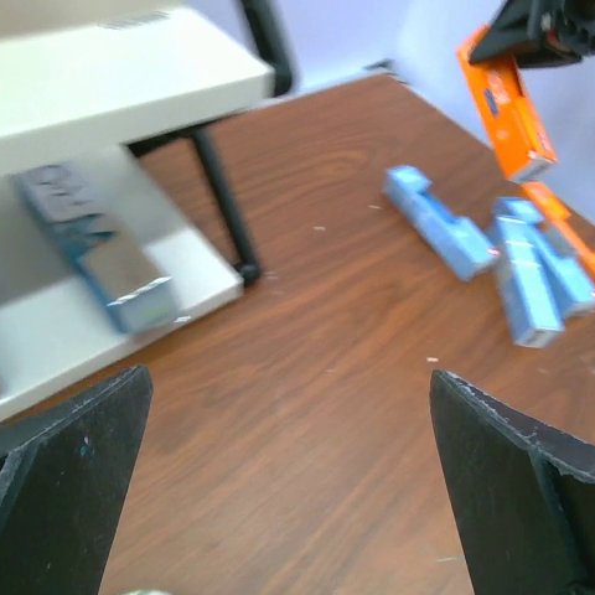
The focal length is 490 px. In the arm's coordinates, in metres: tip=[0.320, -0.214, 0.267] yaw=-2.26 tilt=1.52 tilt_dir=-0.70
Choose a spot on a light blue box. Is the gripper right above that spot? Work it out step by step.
Light blue box: at (454, 236)
Spot straight below the gripper: (245, 555)
Offset right in the image ≈ 0.205 m
Offset up in the image ≈ 0.320 m
Image right, in the arm's axes = (cos(yaw), sin(yaw)) = (cos(-2.26), sin(-2.26)) = (-0.636, -0.772)
Image up, in the arm's axes = (-sin(yaw), cos(yaw)) = (0.772, -0.636)
Move = offset right × image right + offset up × image up = 0.205 × (-0.636, -0.772) + 0.320 × (0.772, -0.636) = (0.117, -0.362) m
New position = tip + move = (0.320, -0.214) + (0.117, -0.362) = (0.437, -0.576) m
Distance to move = √(0.117² + (-0.362)²) = 0.380 m
Lined up (within 0.02 m)? 0.380 ≥ 0.02, so no
